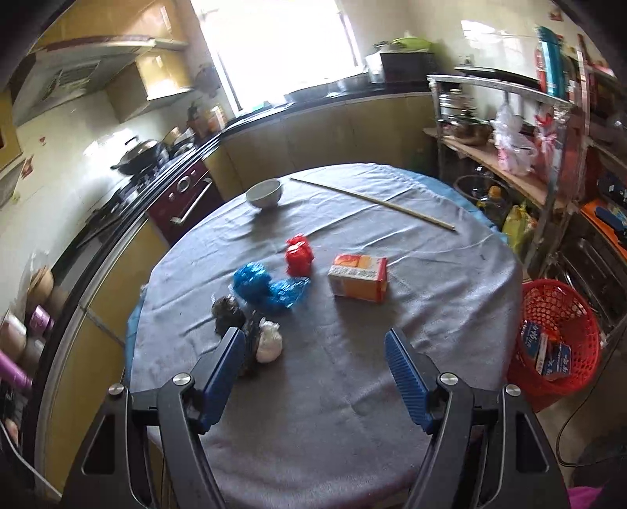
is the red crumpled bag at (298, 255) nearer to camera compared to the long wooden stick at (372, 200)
Yep
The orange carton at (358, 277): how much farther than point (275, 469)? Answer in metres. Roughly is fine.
0.13
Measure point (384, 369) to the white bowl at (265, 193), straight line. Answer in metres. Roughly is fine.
0.58
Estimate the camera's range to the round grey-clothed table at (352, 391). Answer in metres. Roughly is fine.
0.27
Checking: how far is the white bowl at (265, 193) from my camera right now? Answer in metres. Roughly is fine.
0.67
